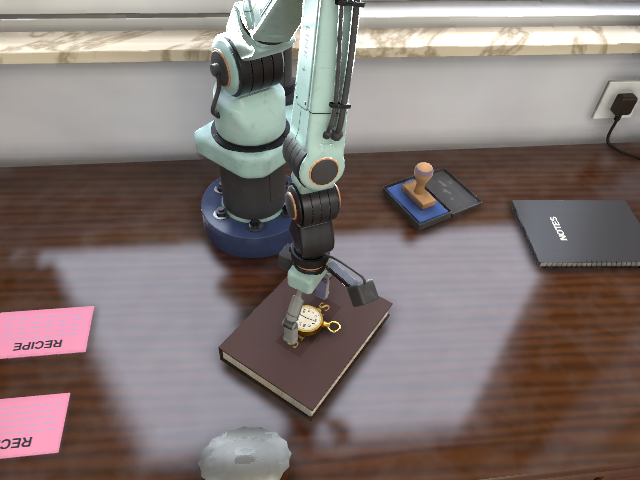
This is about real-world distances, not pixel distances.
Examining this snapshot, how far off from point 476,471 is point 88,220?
2.269 ft

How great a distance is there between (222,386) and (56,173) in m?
0.537

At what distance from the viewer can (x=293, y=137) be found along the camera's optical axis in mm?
528

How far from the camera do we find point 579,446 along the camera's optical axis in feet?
2.195

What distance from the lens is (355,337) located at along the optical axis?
727 millimetres

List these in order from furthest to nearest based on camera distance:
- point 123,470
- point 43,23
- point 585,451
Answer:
1. point 43,23
2. point 585,451
3. point 123,470

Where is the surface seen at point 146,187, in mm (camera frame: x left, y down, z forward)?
(306, -93, 959)

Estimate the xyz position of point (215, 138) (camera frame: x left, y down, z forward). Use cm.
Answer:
(14.6, -14.2, 75.8)

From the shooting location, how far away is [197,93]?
95.1cm

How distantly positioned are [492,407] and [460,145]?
1.922ft

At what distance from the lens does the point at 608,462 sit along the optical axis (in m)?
0.657

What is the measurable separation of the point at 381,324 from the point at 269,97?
0.352 m

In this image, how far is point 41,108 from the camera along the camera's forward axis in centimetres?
93.3

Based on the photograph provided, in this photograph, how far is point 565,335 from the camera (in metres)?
0.784

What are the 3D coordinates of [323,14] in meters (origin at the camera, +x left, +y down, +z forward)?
(-0.003, -0.189, 0.455)

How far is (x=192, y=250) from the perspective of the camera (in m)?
0.861

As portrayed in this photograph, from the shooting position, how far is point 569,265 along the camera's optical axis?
87.6 cm

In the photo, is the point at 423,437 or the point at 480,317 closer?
the point at 423,437

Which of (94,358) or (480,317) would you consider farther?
(480,317)

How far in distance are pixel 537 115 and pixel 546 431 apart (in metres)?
0.651

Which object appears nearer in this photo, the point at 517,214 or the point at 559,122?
the point at 517,214

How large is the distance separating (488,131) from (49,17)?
818 millimetres

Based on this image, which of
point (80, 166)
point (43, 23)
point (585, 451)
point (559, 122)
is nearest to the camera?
point (585, 451)
